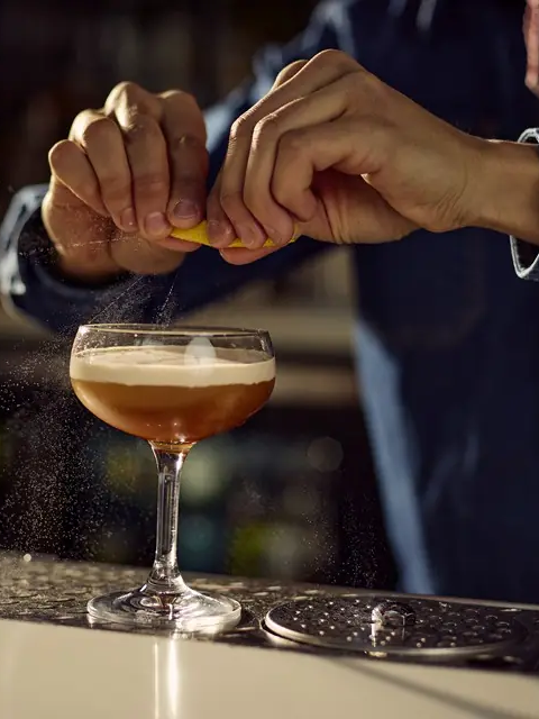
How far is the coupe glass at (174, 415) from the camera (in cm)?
83.0
